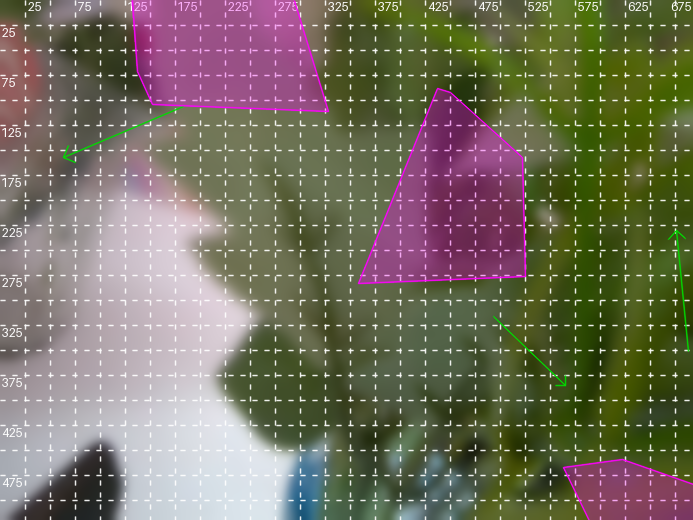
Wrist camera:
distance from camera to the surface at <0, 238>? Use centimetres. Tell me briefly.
27 cm or so.

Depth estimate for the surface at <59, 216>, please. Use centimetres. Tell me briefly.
Depth: 27 cm.

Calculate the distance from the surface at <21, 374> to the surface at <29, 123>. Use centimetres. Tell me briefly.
Somewhere around 17 cm.

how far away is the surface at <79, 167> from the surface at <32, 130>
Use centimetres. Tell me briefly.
Looks like 3 cm.

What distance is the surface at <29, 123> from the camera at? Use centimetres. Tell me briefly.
Maybe 25 cm.

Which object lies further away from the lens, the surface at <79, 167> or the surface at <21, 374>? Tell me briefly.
The surface at <21, 374> is further away.

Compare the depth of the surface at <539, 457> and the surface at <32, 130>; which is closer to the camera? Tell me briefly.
The surface at <539, 457> sits closer.

